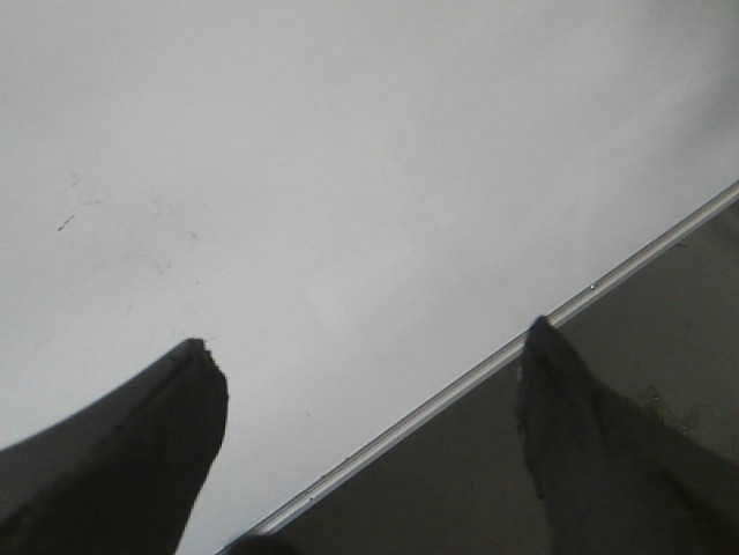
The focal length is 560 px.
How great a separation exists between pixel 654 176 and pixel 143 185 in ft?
1.222

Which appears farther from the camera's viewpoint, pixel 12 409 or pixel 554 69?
pixel 554 69

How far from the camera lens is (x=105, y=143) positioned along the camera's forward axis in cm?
29.2

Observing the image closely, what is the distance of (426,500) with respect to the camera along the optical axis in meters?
1.045

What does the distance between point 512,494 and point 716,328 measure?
0.502 meters

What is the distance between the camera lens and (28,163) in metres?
0.282

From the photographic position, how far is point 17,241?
11.52 inches

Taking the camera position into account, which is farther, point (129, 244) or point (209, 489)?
point (209, 489)

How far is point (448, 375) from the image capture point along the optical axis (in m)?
0.449

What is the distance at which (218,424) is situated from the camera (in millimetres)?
116

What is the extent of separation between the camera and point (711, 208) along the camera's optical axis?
484 millimetres

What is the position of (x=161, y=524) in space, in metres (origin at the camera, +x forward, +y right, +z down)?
(0.092, -0.034, 0.044)

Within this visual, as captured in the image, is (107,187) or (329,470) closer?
(107,187)

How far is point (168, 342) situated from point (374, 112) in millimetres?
188

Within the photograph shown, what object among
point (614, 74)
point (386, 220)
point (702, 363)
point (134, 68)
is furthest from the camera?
point (702, 363)

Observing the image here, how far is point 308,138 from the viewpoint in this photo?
331mm

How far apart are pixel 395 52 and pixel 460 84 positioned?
0.049 metres

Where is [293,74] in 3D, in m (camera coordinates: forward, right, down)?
(0.314, -0.042, -0.098)

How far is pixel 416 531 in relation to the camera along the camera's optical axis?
3.363 feet

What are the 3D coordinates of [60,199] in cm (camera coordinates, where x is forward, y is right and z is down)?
(29.3, -15.9, -2.7)

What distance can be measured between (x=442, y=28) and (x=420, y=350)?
0.226 metres

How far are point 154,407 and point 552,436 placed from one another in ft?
0.218

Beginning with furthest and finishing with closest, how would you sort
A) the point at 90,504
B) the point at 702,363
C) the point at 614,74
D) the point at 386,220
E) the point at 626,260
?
the point at 702,363 → the point at 626,260 → the point at 614,74 → the point at 386,220 → the point at 90,504
